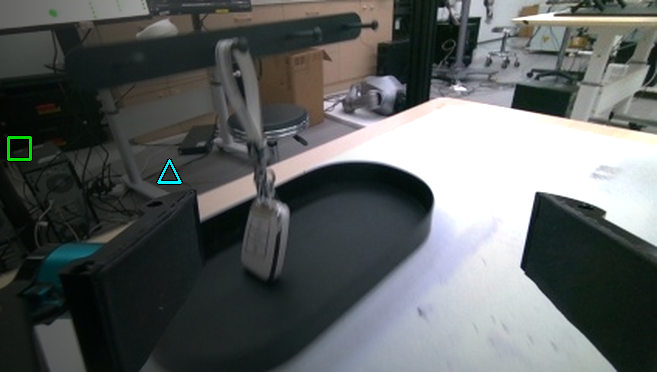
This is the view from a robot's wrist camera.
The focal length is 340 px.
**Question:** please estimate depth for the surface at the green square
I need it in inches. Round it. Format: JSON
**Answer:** {"value_in": 86}

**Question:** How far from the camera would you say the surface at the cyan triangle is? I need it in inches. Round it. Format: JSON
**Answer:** {"value_in": 81}

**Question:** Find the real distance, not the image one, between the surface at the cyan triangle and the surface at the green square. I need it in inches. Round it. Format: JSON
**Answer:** {"value_in": 41}

